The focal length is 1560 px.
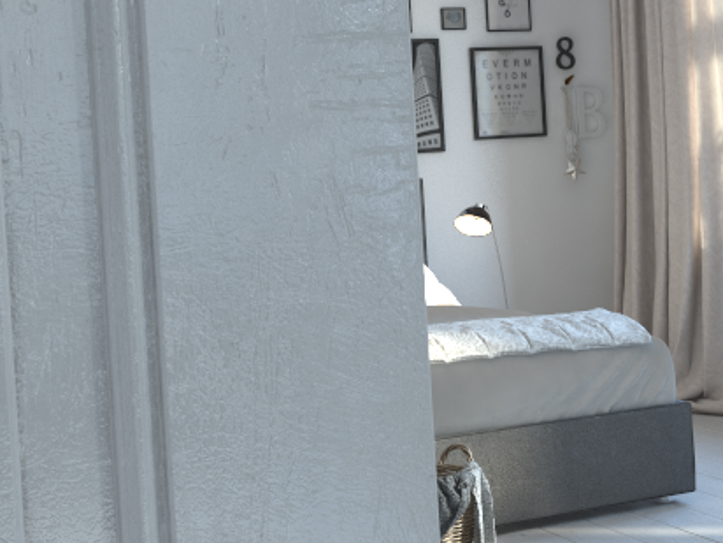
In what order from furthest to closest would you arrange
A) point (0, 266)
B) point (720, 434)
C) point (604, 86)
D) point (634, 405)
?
point (604, 86) → point (720, 434) → point (634, 405) → point (0, 266)

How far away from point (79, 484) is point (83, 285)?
8 cm

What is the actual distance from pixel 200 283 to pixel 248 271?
21 mm

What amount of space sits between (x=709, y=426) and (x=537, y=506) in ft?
5.65

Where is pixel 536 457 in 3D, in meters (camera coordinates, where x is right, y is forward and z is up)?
(0.52, 4.67, -0.55)

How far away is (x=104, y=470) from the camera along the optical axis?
2.18ft

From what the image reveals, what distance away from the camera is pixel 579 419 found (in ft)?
15.5

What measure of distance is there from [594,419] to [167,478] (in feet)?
13.6

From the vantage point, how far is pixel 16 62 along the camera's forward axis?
0.65 m

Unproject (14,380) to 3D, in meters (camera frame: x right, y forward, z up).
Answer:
(-0.14, 0.65, -0.04)

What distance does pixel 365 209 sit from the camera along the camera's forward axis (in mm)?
694

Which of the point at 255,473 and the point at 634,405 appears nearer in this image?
the point at 255,473

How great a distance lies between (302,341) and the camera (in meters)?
0.69

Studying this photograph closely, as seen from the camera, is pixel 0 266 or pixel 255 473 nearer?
pixel 0 266

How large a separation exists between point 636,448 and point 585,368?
0.32 metres

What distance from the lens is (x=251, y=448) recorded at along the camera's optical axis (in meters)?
0.68

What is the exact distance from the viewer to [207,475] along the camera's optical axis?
674mm

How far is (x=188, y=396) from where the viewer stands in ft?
2.20

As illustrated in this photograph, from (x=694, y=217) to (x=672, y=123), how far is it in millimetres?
419

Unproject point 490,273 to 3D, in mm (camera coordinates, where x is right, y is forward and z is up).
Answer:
(583, 7019, -8)

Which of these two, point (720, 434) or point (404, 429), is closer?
point (404, 429)

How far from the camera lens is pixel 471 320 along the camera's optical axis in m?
4.95

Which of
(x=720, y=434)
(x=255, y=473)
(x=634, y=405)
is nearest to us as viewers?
(x=255, y=473)
